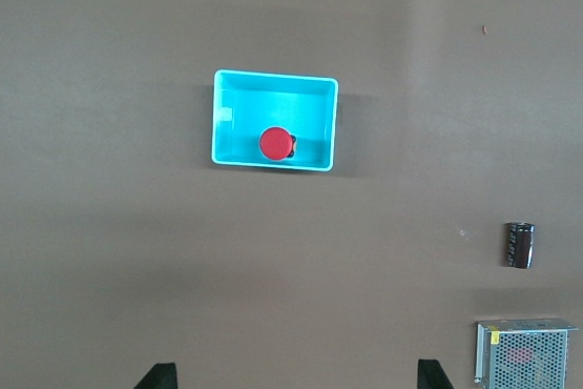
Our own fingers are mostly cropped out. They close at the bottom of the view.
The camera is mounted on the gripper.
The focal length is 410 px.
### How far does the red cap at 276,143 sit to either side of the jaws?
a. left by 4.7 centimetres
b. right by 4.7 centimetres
a. left by 4.7 centimetres

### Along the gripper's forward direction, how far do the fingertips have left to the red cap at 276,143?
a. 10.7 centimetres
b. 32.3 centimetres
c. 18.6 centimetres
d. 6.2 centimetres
b. 32.3 centimetres

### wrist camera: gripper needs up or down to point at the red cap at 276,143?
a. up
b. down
a. up

